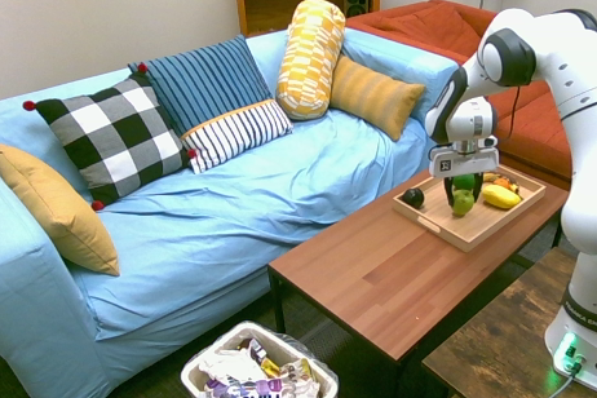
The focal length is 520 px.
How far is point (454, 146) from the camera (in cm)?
140.7
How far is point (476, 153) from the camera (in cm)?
143.2
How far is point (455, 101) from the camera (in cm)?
116.3
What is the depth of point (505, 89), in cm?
111.0
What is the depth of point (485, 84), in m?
1.098
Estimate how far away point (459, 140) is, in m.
1.291
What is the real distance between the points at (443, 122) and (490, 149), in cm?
25.2
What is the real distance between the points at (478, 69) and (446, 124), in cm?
17.9
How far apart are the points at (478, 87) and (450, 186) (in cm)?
40.7
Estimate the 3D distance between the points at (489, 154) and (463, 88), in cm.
36.2
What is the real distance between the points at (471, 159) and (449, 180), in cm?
8.3
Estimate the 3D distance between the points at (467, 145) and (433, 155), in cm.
9.6
